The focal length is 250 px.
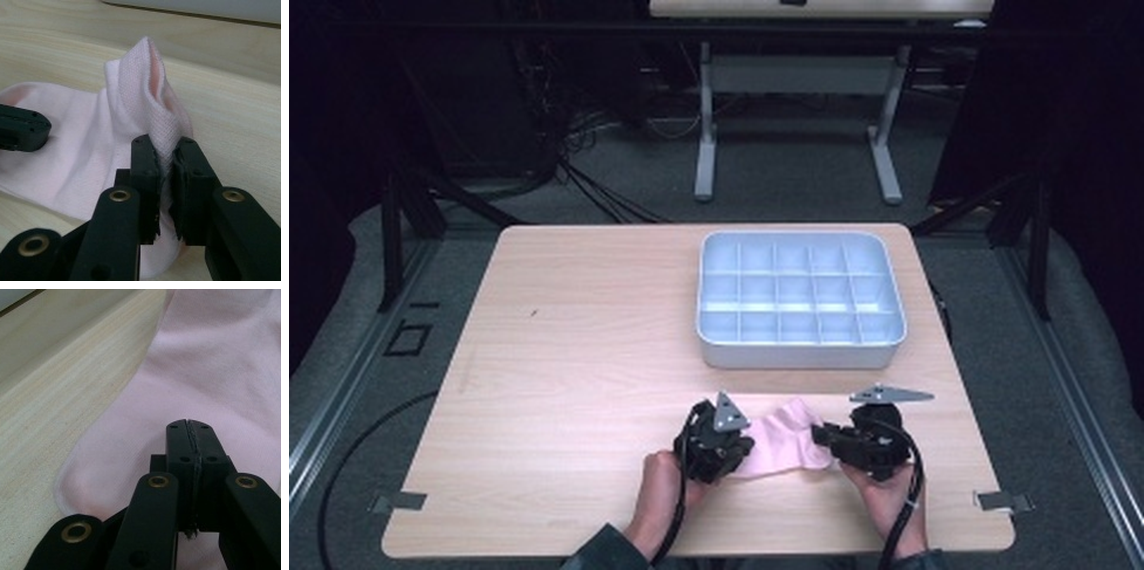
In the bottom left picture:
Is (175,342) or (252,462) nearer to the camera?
(252,462)

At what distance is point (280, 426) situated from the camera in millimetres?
111

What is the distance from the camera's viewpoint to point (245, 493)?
0.195ft

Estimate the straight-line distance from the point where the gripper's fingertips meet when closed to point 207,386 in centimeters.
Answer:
2.8

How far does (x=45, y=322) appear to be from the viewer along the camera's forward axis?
5.85 inches

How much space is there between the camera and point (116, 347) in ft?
0.46

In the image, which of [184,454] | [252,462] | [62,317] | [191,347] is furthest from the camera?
[62,317]

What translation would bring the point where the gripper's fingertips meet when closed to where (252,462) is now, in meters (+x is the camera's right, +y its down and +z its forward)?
(0.025, 0.007, -0.011)

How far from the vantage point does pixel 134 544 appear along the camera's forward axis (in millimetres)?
48

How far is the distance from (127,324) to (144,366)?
33mm

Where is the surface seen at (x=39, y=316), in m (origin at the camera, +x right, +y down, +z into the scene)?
(-0.058, -0.065, 0.150)

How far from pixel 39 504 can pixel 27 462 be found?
1.9 centimetres

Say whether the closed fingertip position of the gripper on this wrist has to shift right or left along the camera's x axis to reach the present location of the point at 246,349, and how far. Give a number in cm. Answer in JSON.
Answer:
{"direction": "right", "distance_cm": 3.1}

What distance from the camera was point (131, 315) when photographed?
5.91 inches

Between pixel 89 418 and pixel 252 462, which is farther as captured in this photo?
pixel 89 418

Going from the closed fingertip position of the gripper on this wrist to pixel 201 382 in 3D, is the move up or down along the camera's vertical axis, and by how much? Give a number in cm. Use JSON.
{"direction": "up", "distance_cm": 2.8}

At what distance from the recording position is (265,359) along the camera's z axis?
11.7 cm

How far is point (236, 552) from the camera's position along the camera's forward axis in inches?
2.45

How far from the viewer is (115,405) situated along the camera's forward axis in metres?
0.12

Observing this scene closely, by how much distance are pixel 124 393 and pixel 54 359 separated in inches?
1.69

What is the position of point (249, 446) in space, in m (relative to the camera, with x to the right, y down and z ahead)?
(0.046, 0.007, 0.103)

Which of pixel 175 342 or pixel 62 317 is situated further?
pixel 62 317

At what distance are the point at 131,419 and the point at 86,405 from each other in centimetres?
2.9

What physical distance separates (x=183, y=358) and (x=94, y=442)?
5.7cm

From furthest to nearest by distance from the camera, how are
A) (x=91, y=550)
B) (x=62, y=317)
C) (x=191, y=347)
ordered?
1. (x=62, y=317)
2. (x=191, y=347)
3. (x=91, y=550)

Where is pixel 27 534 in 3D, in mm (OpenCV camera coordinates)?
(-43, 41, 102)

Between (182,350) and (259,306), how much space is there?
0.165ft
